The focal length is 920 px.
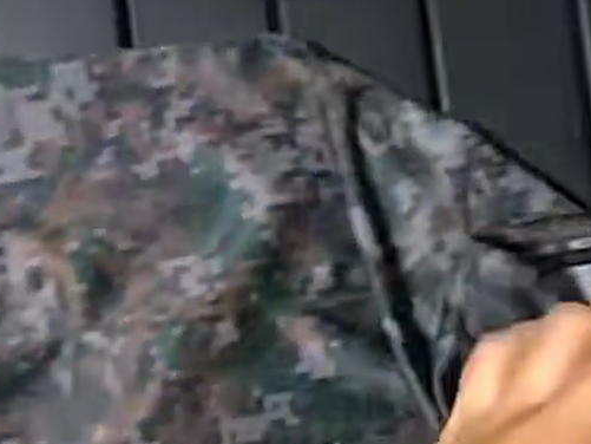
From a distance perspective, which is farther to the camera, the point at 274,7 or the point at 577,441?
the point at 274,7

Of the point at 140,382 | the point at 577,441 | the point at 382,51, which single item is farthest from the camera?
the point at 382,51

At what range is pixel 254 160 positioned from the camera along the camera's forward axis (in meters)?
0.353

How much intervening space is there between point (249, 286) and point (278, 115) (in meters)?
0.069

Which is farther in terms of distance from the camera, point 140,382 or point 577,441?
point 140,382

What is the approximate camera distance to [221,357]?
0.337 metres

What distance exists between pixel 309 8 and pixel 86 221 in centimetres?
12.0

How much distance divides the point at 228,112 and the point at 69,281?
0.089 m

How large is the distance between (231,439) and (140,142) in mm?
118

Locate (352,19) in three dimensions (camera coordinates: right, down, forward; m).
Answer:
(0.022, -0.078, 0.367)

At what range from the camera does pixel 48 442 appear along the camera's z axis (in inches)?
12.94

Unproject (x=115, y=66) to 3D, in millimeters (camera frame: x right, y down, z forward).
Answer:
(-69, -59, 355)

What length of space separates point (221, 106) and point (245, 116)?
0.010 metres

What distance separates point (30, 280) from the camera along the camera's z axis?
0.339 metres

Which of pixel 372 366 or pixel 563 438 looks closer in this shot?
pixel 563 438

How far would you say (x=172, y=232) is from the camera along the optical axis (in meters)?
0.343

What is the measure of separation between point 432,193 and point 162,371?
120mm

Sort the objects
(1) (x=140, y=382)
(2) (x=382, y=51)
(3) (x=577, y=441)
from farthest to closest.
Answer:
(2) (x=382, y=51) → (1) (x=140, y=382) → (3) (x=577, y=441)

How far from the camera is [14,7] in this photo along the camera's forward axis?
1.297 feet

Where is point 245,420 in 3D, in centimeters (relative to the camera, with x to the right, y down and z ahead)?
(-1.8, 7.3, 33.6)

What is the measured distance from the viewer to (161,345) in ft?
1.100

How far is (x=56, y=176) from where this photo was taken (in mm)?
352

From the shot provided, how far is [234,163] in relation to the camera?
13.82 inches
